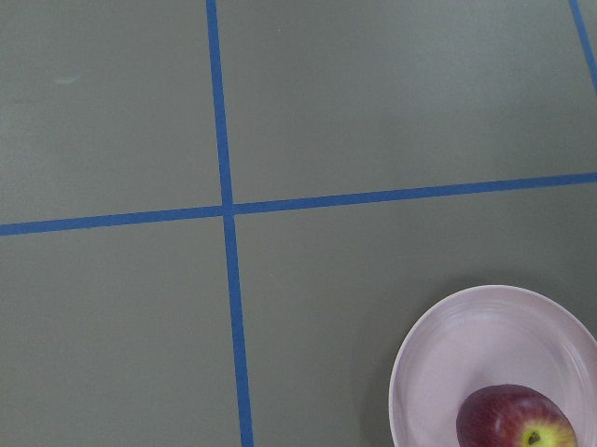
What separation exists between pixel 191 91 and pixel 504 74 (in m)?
0.325

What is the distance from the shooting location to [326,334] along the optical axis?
1.264ft

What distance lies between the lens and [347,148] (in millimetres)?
426

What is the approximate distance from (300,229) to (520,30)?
331 mm

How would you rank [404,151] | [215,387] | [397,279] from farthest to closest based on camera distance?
[404,151]
[397,279]
[215,387]

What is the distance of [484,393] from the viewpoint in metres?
0.345

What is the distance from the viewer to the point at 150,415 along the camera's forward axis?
360 mm

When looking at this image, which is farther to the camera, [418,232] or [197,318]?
[418,232]

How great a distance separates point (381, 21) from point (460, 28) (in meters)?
0.087

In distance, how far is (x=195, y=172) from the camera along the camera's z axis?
1.340 ft

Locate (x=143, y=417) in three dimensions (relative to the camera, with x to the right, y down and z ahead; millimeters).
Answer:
(-129, 160, 359)

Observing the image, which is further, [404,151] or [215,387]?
[404,151]

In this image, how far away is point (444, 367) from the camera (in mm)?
381

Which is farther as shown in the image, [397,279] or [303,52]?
[303,52]

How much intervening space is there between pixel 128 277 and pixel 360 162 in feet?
0.788

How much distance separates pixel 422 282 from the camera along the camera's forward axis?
1.320 ft

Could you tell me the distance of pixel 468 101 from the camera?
447mm

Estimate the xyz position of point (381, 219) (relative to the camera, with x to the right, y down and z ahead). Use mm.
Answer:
(80, -6, 413)

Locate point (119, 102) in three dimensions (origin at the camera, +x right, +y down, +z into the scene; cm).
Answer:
(-17.2, -11.9, 41.8)

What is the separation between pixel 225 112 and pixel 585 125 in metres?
0.373

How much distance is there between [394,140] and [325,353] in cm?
21.6

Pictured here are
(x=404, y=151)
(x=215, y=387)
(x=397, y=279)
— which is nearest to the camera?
(x=215, y=387)

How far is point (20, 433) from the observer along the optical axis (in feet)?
1.147
